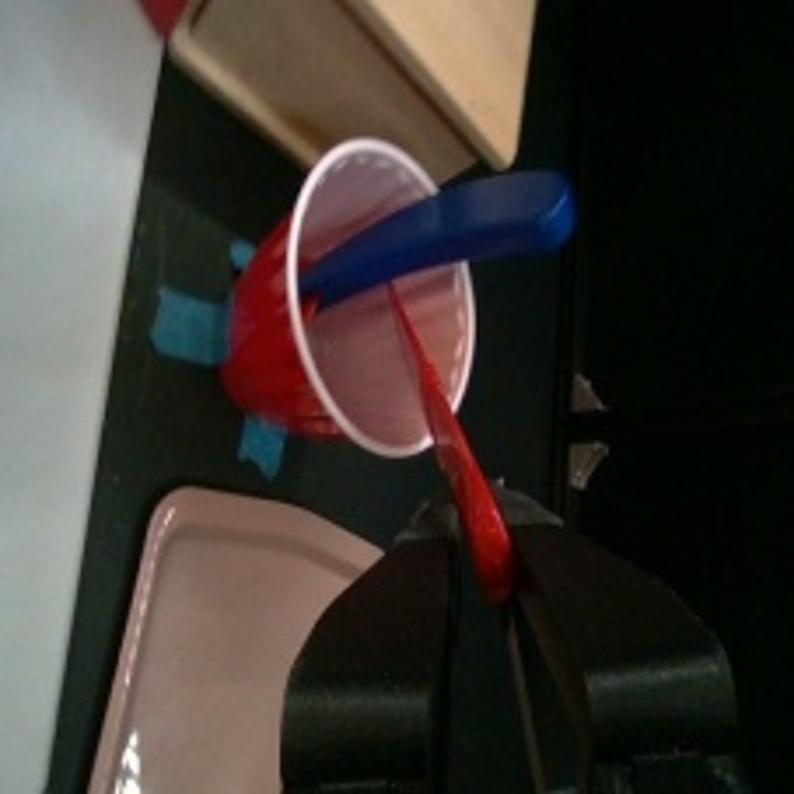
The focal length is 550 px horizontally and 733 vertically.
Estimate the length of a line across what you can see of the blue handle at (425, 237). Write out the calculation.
Real size ≈ 12.0 cm
Edges: (314, 266), (571, 200)
Apparent size = √((571 - 314)² + (266 - 200)²) = 265 px
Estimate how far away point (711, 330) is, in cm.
41.4
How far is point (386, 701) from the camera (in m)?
0.071
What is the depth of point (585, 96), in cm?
52.4
